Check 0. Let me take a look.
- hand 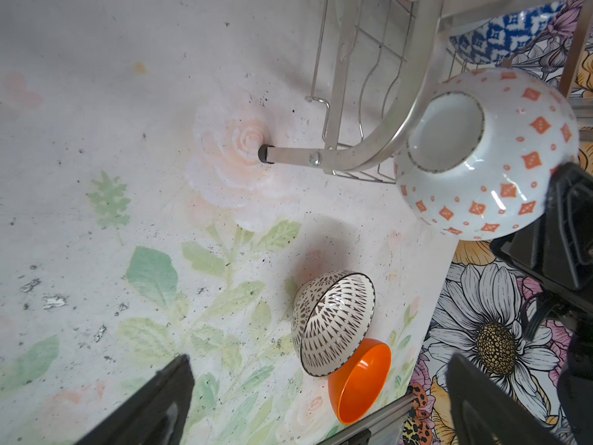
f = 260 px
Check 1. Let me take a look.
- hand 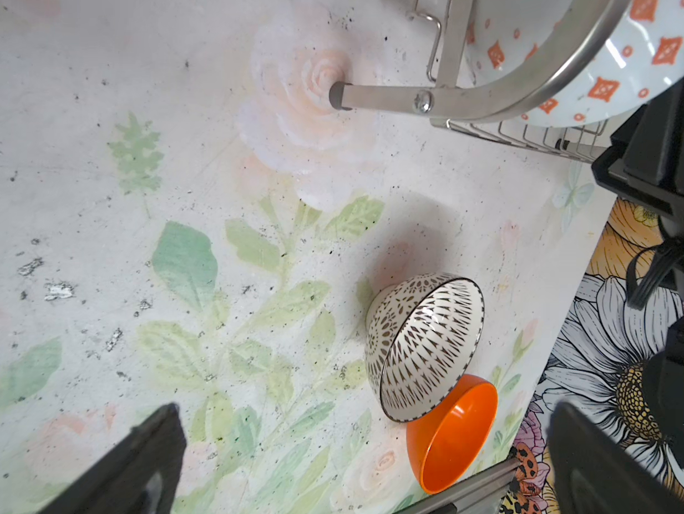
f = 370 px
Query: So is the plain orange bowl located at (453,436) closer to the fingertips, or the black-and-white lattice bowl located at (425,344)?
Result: The black-and-white lattice bowl.
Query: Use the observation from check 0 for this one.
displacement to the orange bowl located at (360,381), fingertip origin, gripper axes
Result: 63 millimeters right, then 288 millimeters down, then 189 millimeters forward.
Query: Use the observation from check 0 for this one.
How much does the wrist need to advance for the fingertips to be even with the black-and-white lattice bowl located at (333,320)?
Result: 185 millimeters.
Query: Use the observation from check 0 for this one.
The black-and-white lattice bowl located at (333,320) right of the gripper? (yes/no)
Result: Yes.
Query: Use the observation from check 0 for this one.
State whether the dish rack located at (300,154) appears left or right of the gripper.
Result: Left.
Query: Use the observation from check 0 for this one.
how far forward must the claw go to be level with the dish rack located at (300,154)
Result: 125 millimeters.
